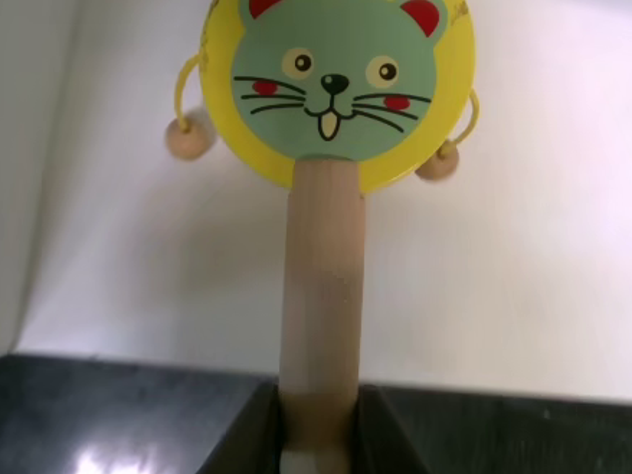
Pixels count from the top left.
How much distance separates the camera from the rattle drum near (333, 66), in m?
0.093
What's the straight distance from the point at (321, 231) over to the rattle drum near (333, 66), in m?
0.032
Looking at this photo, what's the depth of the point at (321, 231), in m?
0.092
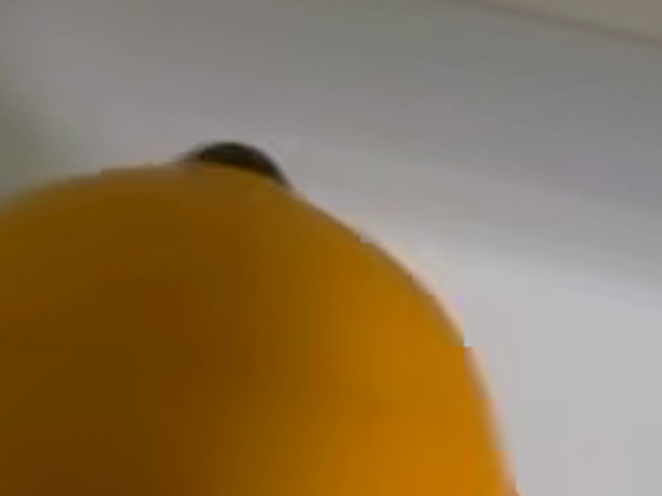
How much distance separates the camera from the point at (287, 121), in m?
0.230
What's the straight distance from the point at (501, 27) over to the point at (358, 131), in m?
0.045
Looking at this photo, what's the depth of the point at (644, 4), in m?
0.251
